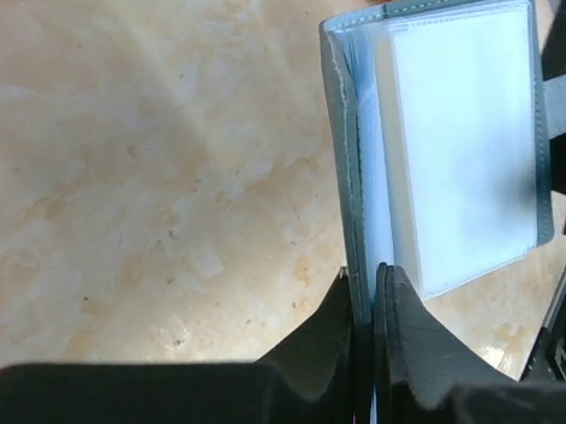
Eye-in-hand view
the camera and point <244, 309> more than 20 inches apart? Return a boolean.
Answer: false
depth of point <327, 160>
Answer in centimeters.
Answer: 30
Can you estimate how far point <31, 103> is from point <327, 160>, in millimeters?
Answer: 150
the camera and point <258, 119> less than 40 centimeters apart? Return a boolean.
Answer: true
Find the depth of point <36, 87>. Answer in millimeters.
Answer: 211
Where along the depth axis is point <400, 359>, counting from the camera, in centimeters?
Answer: 8
